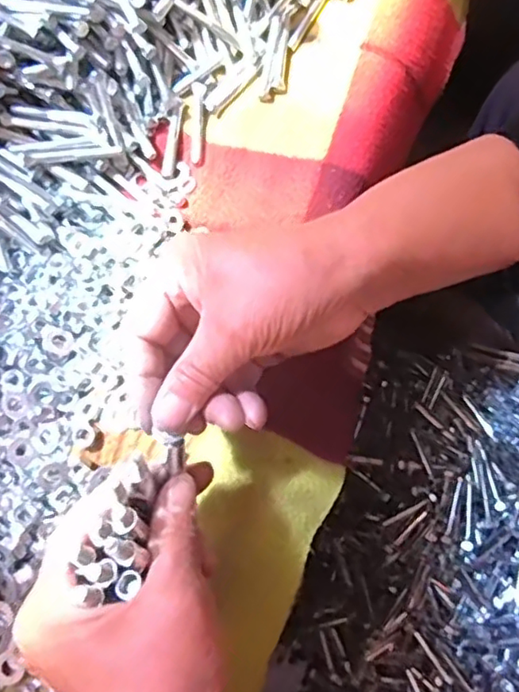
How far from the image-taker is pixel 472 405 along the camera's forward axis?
0.61 metres

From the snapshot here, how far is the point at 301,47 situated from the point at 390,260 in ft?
0.74

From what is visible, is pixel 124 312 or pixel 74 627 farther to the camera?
pixel 124 312

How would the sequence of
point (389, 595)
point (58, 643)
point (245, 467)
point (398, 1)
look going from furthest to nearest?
point (389, 595)
point (398, 1)
point (245, 467)
point (58, 643)

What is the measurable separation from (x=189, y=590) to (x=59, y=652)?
0.05m

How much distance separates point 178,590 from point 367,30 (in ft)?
1.19

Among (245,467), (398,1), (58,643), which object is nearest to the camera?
(58,643)

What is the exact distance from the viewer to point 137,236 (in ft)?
1.28

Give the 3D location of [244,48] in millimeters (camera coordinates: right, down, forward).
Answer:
(-10, -206, 406)

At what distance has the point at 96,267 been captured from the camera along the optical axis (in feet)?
1.25

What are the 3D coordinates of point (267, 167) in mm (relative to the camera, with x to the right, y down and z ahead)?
(6, -117, 388)

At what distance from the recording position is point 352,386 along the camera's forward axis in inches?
15.22

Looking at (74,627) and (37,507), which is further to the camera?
(37,507)

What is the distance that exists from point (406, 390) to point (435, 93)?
29.5cm

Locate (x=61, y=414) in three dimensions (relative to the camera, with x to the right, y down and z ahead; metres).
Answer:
(-0.112, 0.038, 0.370)

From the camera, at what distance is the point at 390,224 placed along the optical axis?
26.1 cm

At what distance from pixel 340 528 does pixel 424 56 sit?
42.0 cm

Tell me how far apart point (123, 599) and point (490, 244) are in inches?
8.48

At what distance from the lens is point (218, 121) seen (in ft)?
1.33

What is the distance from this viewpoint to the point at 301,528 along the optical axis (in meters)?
0.36

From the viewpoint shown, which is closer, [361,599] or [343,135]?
[343,135]

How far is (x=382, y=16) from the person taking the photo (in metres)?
0.41

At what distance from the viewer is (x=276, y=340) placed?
0.27 m
